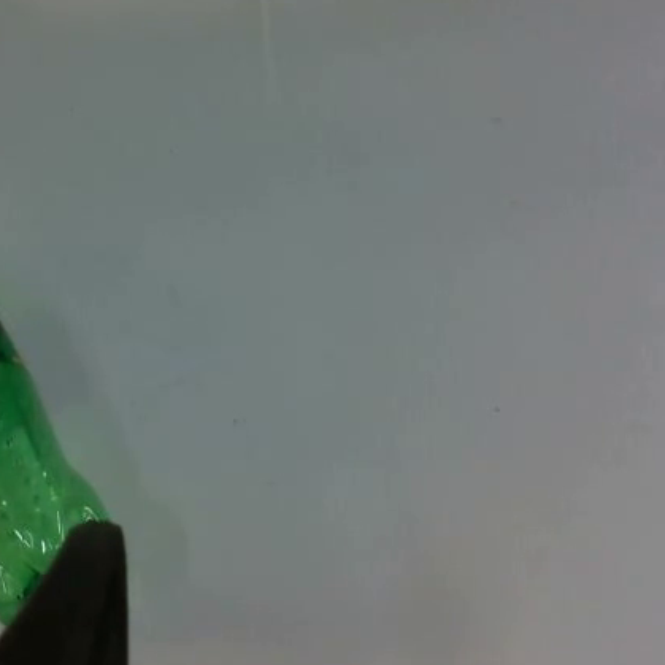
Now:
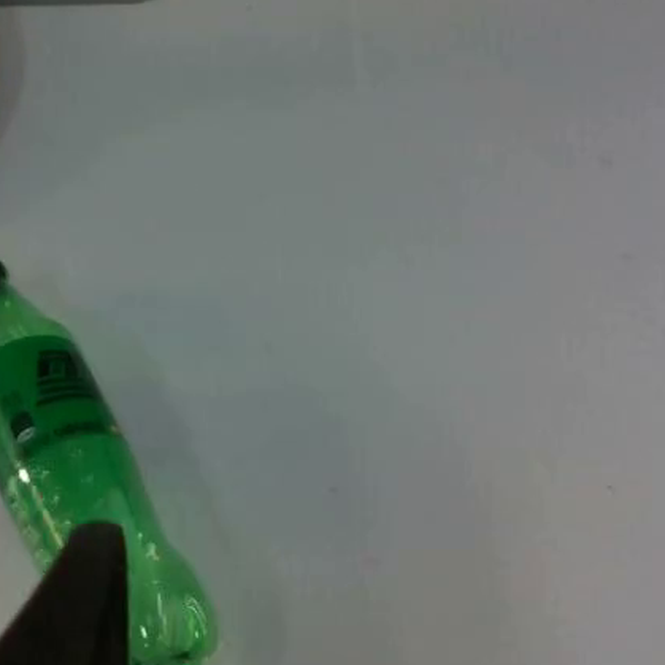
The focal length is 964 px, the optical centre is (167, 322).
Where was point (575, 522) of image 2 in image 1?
[469, 446]
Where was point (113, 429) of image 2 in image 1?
[15, 359]
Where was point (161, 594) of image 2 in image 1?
[60, 510]
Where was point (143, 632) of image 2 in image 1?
[43, 547]
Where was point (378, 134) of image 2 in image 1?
[283, 98]
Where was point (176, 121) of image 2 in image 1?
[87, 86]
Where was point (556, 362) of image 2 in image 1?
[451, 302]
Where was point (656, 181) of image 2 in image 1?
[545, 138]
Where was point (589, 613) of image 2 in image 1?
[482, 529]
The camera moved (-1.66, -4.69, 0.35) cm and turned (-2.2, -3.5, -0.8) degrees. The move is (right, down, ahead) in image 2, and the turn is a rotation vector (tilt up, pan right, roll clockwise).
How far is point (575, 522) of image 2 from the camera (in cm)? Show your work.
In image 1: (469, 446)
Lens distortion: small
Without the rotation = (469, 446) rotated by (2.2, 3.5, 0.8) degrees = (532, 415)
Parallax in y = 415 - 522 = -107 px
Pixels from centre = 415 - 322 = 93 px
Depth = (focal length * move down - pixels from centre * move ahead) / parallax = (964 * (-4.69) - 93 * 0.35) / (-107) = (-4521.16 - 32.55) / (-107) = -4553.71 / (-107) = 42.6 cm
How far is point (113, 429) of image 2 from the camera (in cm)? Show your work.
In image 1: (15, 359)
Lens distortion: small
Without the rotation = (15, 359) rotated by (2.2, 3.5, 0.8) degrees = (75, 320)
Parallax in y = 320 - 429 = -109 px
Pixels from centre = 320 - 322 = -2 px
Depth = (focal length * move down - pixels from centre * move ahead) / parallax = (964 * (-4.69) - (-2) * 0.35) / (-109) = (-4521.16 - (-0.7)) / (-109) = -4520.46 / (-109) = 41.5 cm
